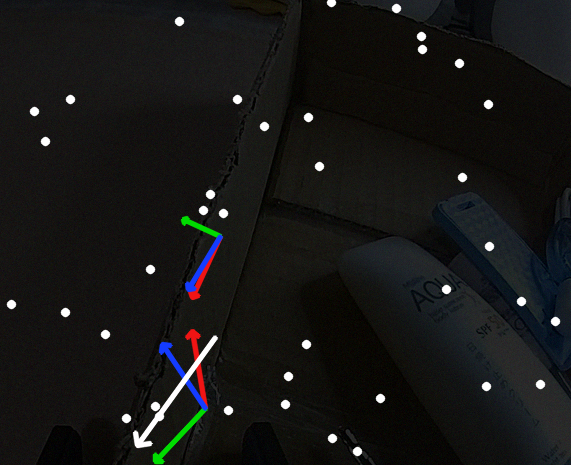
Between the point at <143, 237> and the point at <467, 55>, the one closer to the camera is the point at <143, 237>.
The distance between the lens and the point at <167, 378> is 3 inches.
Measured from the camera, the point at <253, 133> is 5 inches away.
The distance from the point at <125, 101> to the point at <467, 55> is 7 inches.
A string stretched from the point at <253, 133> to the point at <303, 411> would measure 3 inches.
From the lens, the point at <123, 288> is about 6 inches away.
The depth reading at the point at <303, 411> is 5 inches.
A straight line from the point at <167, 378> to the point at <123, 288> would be 3 inches long.
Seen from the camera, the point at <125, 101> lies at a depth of 9 inches.
